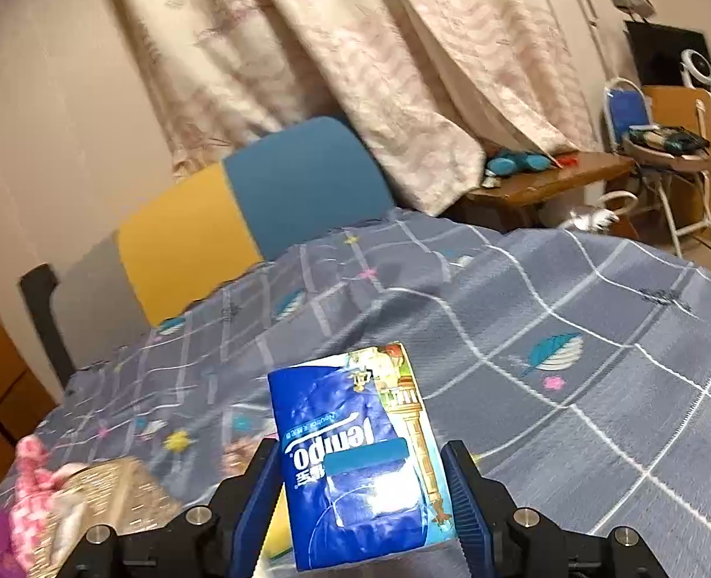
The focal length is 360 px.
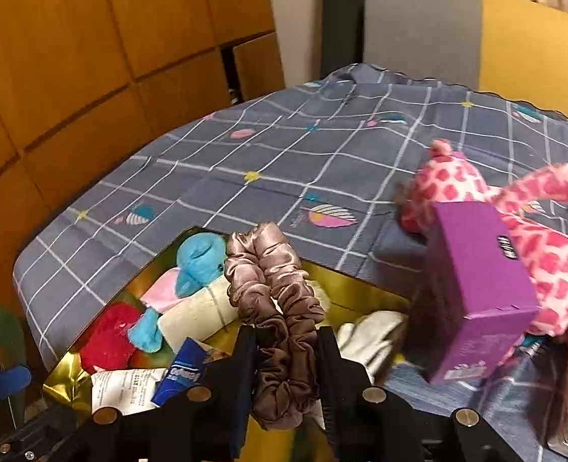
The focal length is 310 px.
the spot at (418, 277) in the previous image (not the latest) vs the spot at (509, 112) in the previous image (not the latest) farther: spot at (509, 112) in the previous image (not the latest)
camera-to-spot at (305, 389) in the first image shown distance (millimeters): 119
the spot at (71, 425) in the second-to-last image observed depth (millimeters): 614
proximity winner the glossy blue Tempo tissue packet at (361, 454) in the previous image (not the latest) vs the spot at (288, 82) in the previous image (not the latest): glossy blue Tempo tissue packet at (361, 454) in the previous image (not the latest)
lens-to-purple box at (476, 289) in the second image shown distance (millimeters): 160
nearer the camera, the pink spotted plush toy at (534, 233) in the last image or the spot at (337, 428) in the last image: spot at (337, 428) in the last image
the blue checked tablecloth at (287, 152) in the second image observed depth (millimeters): 570
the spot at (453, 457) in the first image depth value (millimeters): 99
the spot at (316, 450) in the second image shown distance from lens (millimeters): 200
